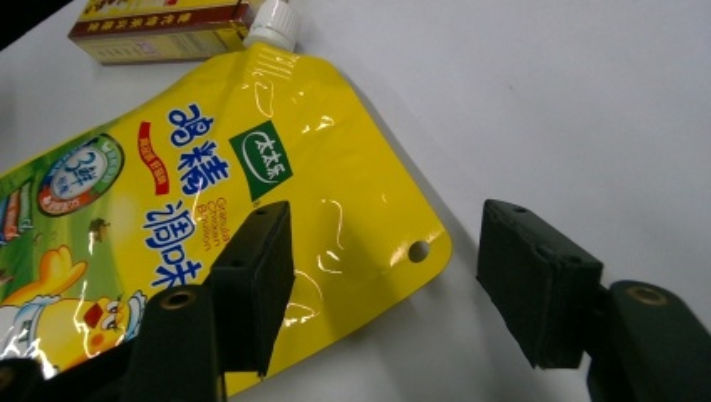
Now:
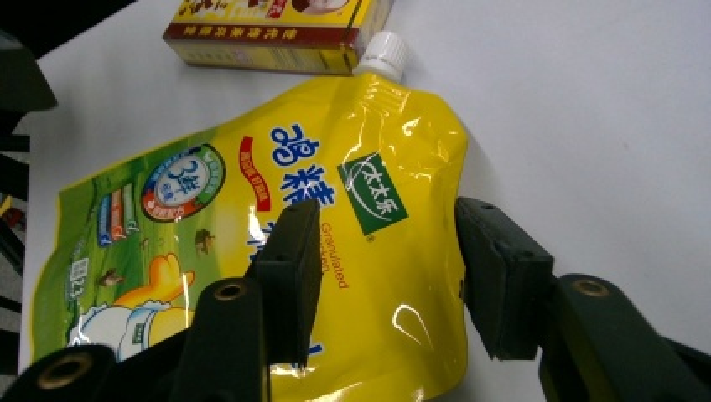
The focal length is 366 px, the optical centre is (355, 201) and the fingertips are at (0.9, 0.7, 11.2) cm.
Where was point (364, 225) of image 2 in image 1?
[254, 192]
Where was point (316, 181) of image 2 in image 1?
[209, 157]
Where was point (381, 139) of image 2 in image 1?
[272, 108]
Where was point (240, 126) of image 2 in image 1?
[138, 112]
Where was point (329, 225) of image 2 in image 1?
[224, 199]
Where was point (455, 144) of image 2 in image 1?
[346, 104]
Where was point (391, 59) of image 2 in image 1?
[277, 26]
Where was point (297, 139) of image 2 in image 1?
[194, 119]
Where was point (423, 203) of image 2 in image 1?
[311, 162]
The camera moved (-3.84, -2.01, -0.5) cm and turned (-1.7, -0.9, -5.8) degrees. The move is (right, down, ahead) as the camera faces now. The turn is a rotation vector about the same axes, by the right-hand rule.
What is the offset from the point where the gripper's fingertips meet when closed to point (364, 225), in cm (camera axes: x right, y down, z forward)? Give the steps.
Same point in image 1: (254, 192)
Lens distortion: small
Without the rotation = (254, 192) rotated by (1.7, 0.9, 5.8) degrees = (262, 171)
Disparity in x = 262 − 364 = -102 px
Pixels from centre = 262 − 355 = -93 px
Depth = (focal length × move right − pixels from centre × move ahead) ÷ disparity = (366 × (-3.84) − (-93) × (-0.5)) ÷ (-102) = (-1405.44 − 46.5) ÷ (-102) = -1451.94 ÷ (-102) = 14.2 cm
Right of the camera = (x − centre x) × depth ÷ focal length = (364 − 355) × 14.2 ÷ 366 = 0.3 cm
Down from the camera = (y − centre y) × depth ÷ focal length = (225 − 201) × 14.2 ÷ 366 = 0.9 cm
Offset = (right, down, depth) − fingertips = (0.3, 0.9, 14.2) − (0.9, 0.7, 11.2) = (-0.6, 0.2, 3.0) cm
Would the fingertips close on that exact spot? no
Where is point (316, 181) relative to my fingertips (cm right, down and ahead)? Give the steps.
Same point in image 1: (209, 157)
Lens distortion: small
Without the rotation = (209, 157) rotated by (1.7, 0.9, 5.8) degrees = (221, 132)
Disparity in x = 221 − 316 = -95 px
Pixels from centre = 221 − 355 = -134 px
Depth = (focal length × move right − pixels from centre × move ahead) ÷ disparity = (366 × (-3.84) − (-134) × (-0.5)) ÷ (-95) = (-1405.44 − 67) ÷ (-95) = -1472.44 ÷ (-95) = 15.5 cm
Right of the camera = (x − centre x) × depth ÷ focal length = (316 − 355) × 15.5 ÷ 366 = -1.7 cm
Down from the camera = (y − centre y) × depth ÷ focal length = (181 − 201) × 15.5 ÷ 366 = -0.8 cm
Offset = (right, down, depth) − fingertips = (-1.7, -0.8, 15.5) − (0.9, 0.7, 11.2) = (-2.6, -1.5, 4.3) cm
Would the fingertips close on that exact spot? no
